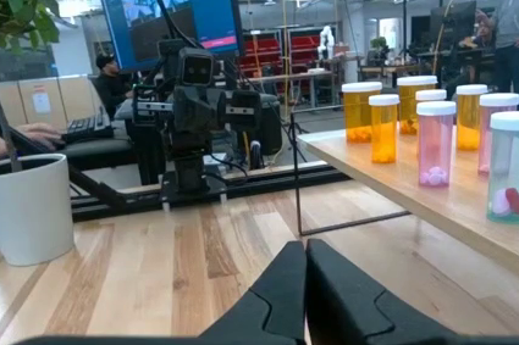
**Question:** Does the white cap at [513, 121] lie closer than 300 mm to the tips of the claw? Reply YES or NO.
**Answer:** YES.

